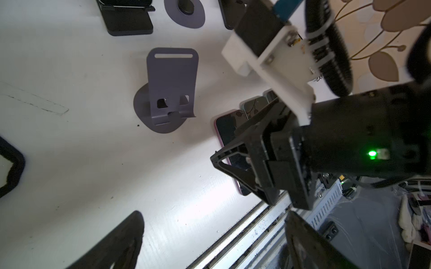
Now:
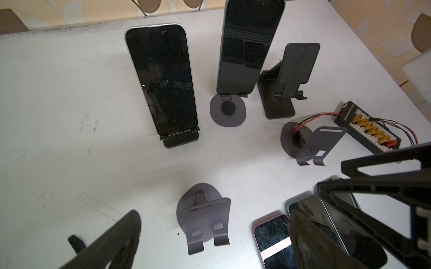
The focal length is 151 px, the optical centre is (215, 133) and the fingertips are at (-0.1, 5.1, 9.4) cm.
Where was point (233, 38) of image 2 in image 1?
out of view
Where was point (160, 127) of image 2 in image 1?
out of view
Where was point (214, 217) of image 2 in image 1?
[180, 84]
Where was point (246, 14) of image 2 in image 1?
out of view
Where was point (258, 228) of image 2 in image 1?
[218, 119]
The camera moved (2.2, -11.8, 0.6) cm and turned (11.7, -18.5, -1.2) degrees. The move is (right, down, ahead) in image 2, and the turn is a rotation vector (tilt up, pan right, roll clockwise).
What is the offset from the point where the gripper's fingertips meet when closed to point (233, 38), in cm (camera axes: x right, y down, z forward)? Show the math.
In image 1: out of view, so can't triangulate
Estimated depth: about 19.9 cm
Right of the camera: about 2.3 cm
Down from the camera: about -11.8 cm
From the fingertips = (right, down, depth) - fingertips = (2.3, -11.8, 19.9) - (-0.1, 5.1, 9.4) = (2.4, -16.9, 10.5) cm
Between the fingers? no
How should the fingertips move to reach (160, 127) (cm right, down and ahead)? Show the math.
In image 1: out of view, so can't triangulate
Estimated depth: about 24.6 cm
Right of the camera = (x - centre x) * depth / focal length = (160 - 215) * 24.6 / 151 = -9.0 cm
Down from the camera = (y - centre y) * depth / focal length = (127 - 133) * 24.6 / 151 = -1.0 cm
From the fingertips = (right, down, depth) - fingertips = (-9.0, -1.0, 24.6) - (-0.1, 5.1, 9.4) = (-8.9, -6.1, 15.2) cm
Between the fingers? no
